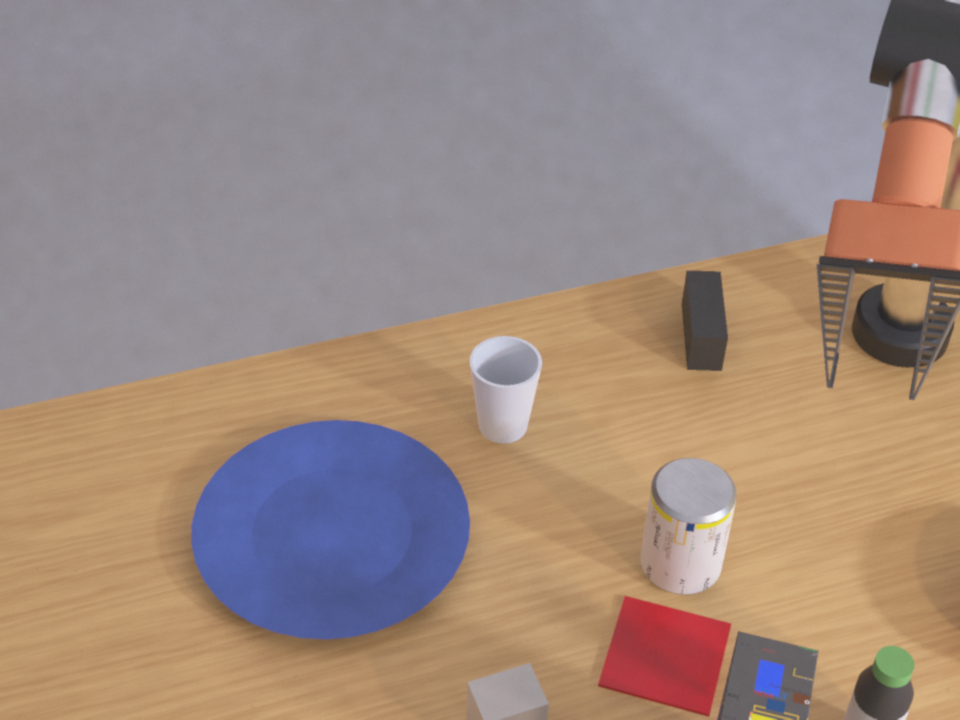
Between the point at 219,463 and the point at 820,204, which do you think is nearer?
the point at 219,463

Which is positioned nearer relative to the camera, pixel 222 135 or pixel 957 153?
pixel 957 153

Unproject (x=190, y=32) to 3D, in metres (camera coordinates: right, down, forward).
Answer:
(-0.601, -0.679, 3.279)

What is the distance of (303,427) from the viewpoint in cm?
153.7

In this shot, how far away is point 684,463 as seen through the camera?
1.388 metres

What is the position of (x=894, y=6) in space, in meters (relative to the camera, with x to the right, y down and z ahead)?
(0.321, -0.274, 1.224)

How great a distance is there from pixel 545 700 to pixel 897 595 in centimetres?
36.4

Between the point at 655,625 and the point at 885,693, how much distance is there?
22.8 cm

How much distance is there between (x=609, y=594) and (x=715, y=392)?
0.280 metres

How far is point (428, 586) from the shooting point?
1408mm

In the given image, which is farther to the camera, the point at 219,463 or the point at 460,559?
the point at 219,463

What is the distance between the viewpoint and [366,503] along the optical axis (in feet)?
4.873

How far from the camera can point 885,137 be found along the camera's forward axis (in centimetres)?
123.2

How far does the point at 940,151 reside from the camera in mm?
1210

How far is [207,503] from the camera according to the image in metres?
1.469

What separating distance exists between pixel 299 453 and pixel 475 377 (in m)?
0.187

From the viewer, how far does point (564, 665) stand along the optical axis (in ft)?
4.491
